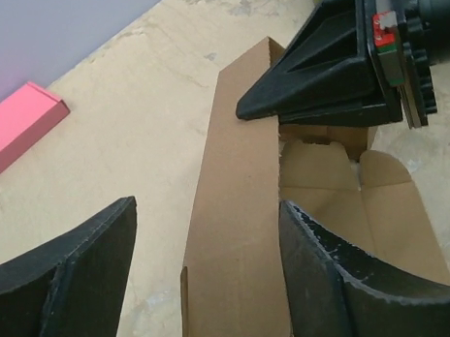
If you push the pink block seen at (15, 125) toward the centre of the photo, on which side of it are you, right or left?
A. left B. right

A

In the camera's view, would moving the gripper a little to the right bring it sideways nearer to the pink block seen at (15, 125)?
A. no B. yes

A

